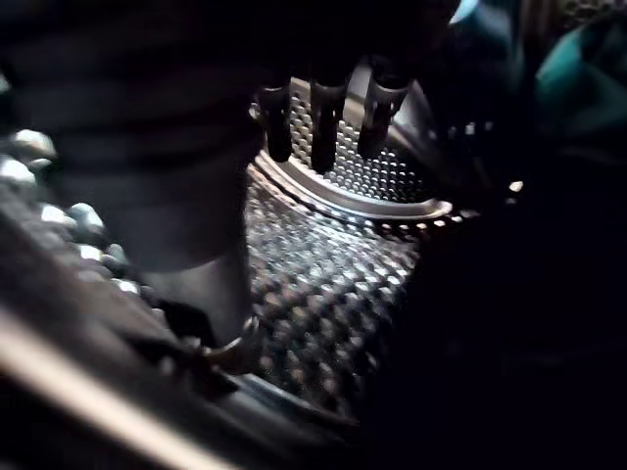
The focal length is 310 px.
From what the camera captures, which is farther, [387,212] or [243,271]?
[387,212]

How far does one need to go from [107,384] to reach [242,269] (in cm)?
3.5

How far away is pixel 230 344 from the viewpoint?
0.256 ft

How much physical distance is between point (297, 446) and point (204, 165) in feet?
0.28

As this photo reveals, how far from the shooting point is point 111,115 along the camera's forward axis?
2.36 inches

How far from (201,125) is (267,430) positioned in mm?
84

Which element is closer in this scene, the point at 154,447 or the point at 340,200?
the point at 154,447

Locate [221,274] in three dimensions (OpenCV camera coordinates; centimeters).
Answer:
(-1.7, 0.6, 6.9)

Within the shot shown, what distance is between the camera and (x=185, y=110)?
0.06m

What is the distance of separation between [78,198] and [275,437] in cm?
8.2

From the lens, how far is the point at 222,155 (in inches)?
2.96

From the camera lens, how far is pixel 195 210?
7.7 cm

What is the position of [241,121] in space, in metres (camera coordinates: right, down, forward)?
(-0.013, -0.030, 0.073)

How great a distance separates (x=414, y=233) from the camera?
1.412ft

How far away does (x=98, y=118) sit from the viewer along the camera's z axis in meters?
0.06

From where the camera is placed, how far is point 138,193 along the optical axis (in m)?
0.07

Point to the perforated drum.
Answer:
(344, 284)
